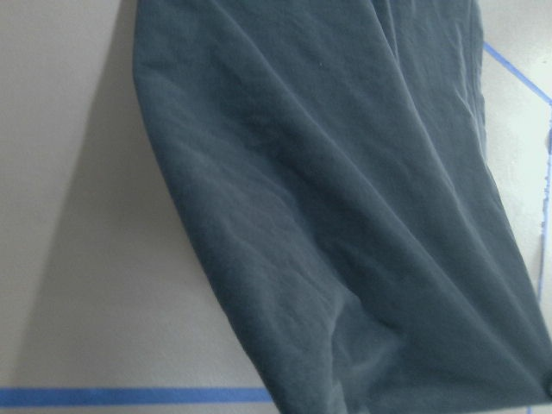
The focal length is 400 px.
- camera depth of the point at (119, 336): 238 millimeters
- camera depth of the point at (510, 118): 502 millimeters
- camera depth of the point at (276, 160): 269 millimeters
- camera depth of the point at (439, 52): 399 millimeters
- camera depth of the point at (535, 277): 522 millimeters
